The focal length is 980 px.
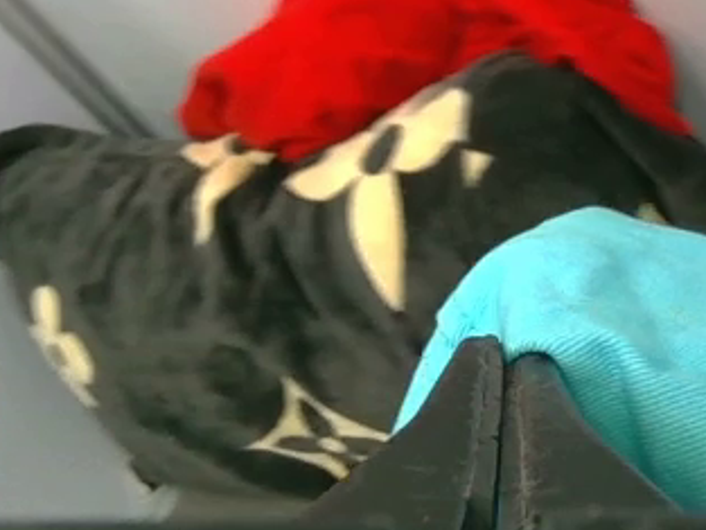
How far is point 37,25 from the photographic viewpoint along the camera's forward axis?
90.7 cm

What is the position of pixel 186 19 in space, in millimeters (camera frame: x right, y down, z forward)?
(-126, -193, 791)

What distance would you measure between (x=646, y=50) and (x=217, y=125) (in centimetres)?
31.6

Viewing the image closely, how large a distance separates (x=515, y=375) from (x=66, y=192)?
0.748 m

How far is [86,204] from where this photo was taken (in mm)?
802

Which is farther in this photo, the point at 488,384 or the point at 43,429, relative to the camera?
the point at 43,429

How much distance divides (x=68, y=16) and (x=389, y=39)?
14.74 inches

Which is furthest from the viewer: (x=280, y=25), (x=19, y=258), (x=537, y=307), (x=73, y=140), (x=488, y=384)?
(x=73, y=140)

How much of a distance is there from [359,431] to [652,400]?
0.570 metres

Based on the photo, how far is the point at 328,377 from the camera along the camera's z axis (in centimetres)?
65.3

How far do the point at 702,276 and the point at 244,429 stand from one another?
61.5 centimetres

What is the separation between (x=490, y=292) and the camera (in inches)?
6.09

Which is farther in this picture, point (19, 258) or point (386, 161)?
point (19, 258)

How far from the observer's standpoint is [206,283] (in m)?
0.676

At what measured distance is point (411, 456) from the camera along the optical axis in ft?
0.316

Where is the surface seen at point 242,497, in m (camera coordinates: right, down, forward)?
(-0.086, 0.192, 0.837)

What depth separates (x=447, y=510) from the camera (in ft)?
0.267

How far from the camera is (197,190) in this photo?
2.400 feet

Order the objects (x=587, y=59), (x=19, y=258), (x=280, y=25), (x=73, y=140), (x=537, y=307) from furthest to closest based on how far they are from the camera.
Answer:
(x=73, y=140)
(x=19, y=258)
(x=280, y=25)
(x=587, y=59)
(x=537, y=307)

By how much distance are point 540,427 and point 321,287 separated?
516 mm

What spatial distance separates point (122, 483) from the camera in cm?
105.4

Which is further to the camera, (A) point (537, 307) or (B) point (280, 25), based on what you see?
(B) point (280, 25)

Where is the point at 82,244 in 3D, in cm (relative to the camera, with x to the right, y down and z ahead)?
(-19.8, -1.6, 77.8)
